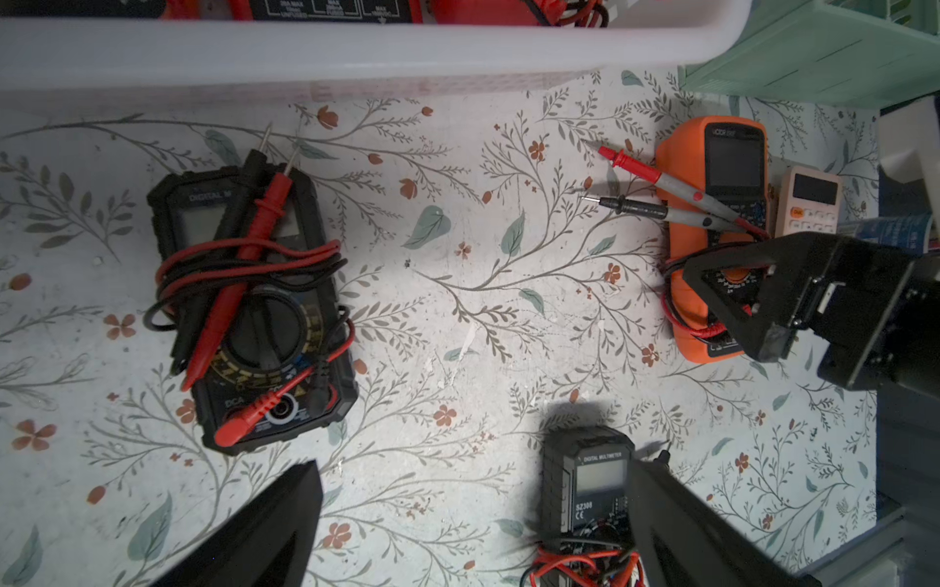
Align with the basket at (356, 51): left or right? left
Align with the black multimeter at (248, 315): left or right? left
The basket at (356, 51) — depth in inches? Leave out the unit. 3.7
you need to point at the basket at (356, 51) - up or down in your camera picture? up
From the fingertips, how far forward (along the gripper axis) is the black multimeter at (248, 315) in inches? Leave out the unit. 2.6
